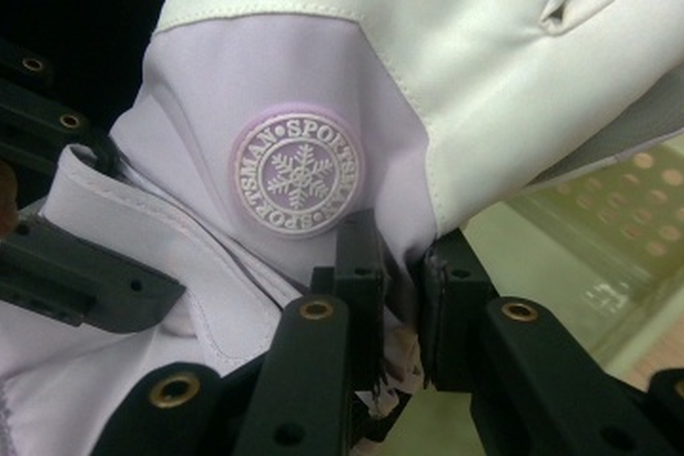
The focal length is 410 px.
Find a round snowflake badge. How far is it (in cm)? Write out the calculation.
Location: (299, 177)
Edges: (254, 217), (339, 125)
Size in the image = √((339 − 254)² + (217 − 125)²) = 125 px
Real size ≈ 2.7 cm
Depth = focal length × real size / size in the image = 410 × 2.7 / 125 = 8.9 cm
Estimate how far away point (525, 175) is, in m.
0.087
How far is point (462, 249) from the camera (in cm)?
8.5
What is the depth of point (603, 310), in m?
0.234
